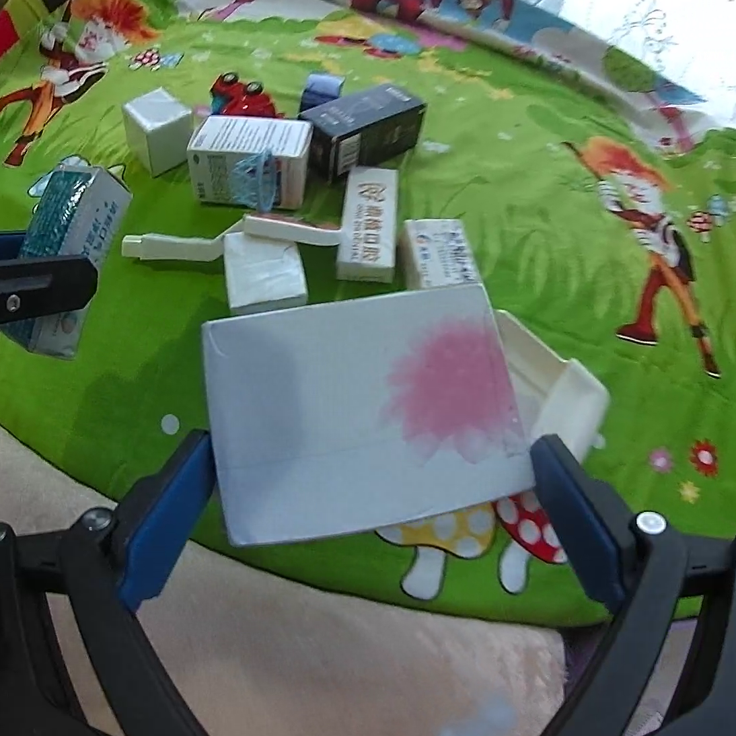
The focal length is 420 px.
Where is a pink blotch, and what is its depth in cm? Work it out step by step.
Position in the image: (453, 399)
Opposite edges: (430, 331), (462, 457)
Size in the image = √((462 − 430)² + (457 − 331)²) = 130 px
Physical size ≈ 3.7 cm
Distance from the camera = focal length × physical size / size in the image = 420 × 3.7 / 130 = 12.0 cm
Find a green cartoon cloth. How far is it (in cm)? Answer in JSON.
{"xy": [636, 232], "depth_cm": 29.8}
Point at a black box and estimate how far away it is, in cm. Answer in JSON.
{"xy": [371, 126], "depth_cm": 23.8}
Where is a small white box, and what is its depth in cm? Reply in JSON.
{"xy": [158, 126], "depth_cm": 21.1}
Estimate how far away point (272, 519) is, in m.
0.098
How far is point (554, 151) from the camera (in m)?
0.328
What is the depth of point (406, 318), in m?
0.121
